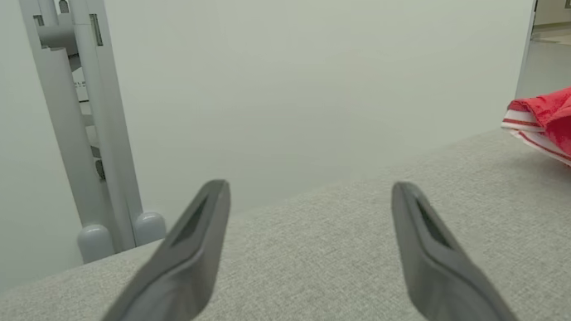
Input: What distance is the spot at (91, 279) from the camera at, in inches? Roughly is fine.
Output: Estimated at 10 inches.
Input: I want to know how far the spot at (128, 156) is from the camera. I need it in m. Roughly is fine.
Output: 0.54 meters.
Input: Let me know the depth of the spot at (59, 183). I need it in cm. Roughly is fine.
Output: Maybe 51 centimeters.
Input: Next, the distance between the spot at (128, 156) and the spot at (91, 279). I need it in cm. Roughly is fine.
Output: Roughly 32 centimeters in a straight line.
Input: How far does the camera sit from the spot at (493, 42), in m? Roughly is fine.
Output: Approximately 0.85 meters.
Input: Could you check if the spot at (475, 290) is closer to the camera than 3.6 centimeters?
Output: No.
